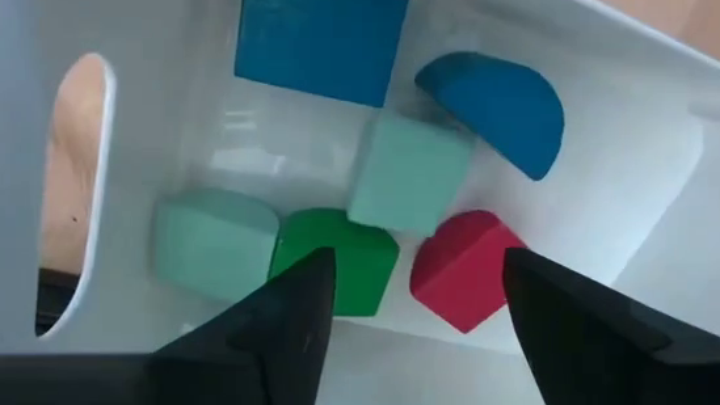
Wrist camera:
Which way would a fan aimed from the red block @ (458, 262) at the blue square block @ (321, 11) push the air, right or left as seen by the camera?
left
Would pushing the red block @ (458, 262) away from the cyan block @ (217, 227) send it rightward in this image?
yes
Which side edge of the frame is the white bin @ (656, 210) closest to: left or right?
right
